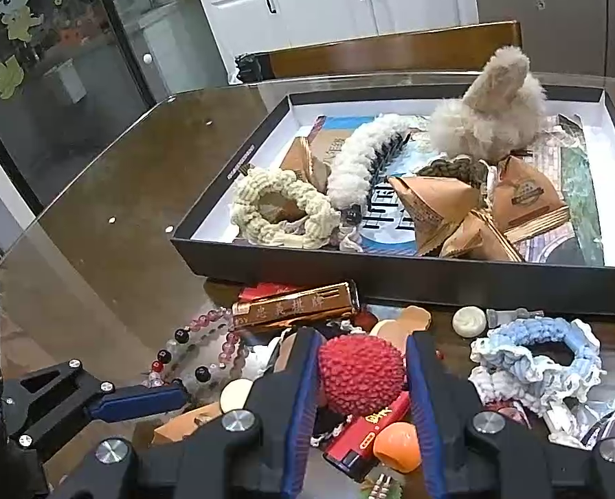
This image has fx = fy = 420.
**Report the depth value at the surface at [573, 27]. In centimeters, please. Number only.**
89.3

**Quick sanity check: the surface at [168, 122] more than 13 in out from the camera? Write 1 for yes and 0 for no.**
1

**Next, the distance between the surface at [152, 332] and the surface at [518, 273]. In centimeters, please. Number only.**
25.2

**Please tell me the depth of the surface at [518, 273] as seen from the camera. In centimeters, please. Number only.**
19.2

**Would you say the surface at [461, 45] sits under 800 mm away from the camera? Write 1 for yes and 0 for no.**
1

